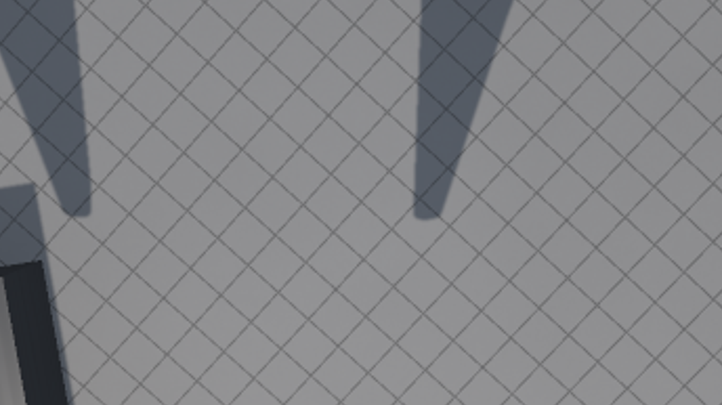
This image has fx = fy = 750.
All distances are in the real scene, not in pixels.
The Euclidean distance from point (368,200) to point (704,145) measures 6.8 centimeters.
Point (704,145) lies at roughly 16.5 centimeters from the camera.
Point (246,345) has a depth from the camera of 15.3 centimeters.
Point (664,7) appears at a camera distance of 16.2 centimeters.
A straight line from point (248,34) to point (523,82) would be 5.6 centimeters long.
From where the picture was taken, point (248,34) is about 15.0 centimeters away.
